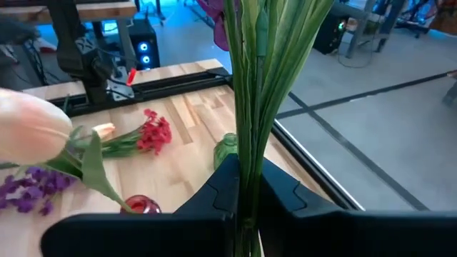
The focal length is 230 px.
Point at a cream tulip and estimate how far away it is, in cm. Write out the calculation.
Pixel: (36, 124)
Edges: (36, 97), (36, 163)
Apparent size = 163 - 97 = 66 px
Physical size ≈ 3.1 cm
Distance from the camera = focal length * physical size / apparent size = 230 * 3.1 / 66 = 10.8 cm
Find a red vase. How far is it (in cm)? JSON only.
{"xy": [143, 205], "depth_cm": 27.1}
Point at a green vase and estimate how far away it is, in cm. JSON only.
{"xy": [226, 147], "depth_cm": 44.0}
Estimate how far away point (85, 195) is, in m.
0.416
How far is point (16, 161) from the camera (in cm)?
10.3
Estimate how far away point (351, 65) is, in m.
2.902
